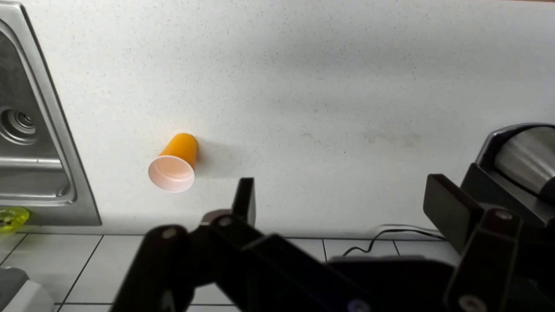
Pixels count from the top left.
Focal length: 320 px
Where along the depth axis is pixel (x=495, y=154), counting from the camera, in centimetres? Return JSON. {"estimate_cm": 72.8}
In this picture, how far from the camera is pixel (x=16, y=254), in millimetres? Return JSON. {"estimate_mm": 806}
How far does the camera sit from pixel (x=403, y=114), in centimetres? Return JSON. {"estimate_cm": 68.7}
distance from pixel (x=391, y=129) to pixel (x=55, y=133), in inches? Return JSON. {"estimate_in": 29.4}
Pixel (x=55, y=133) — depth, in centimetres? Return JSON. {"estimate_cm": 70.0}
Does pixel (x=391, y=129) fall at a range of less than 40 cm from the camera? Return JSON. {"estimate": false}
